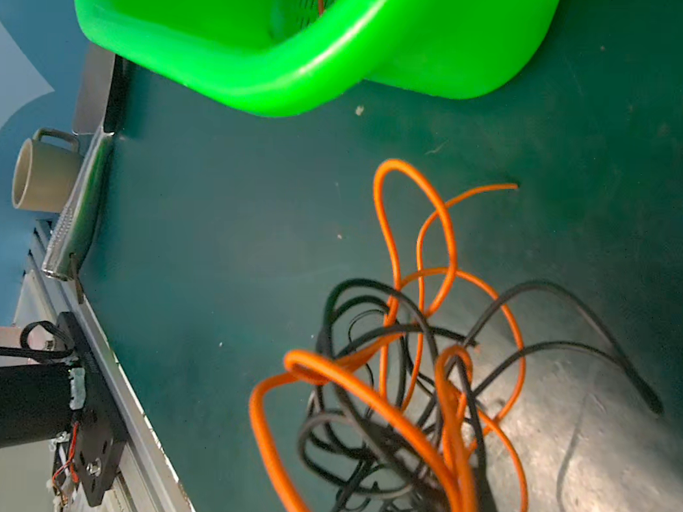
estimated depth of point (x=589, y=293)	136 millimeters
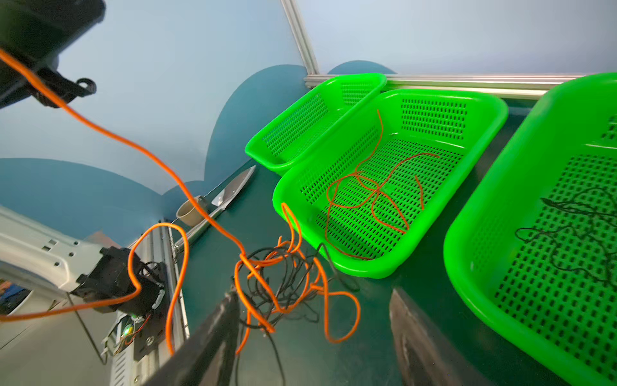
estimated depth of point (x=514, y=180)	271 millimeters
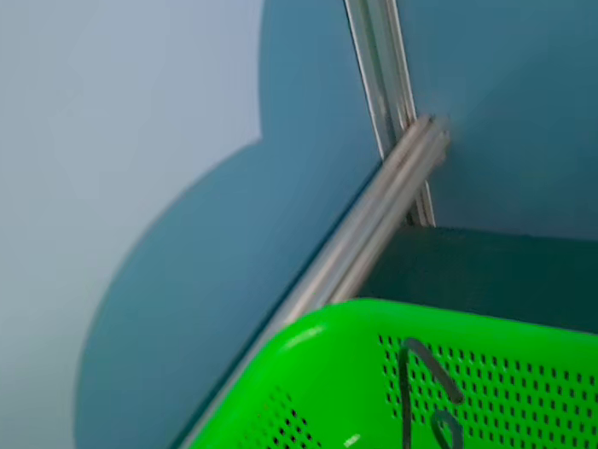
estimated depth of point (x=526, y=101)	506 millimeters
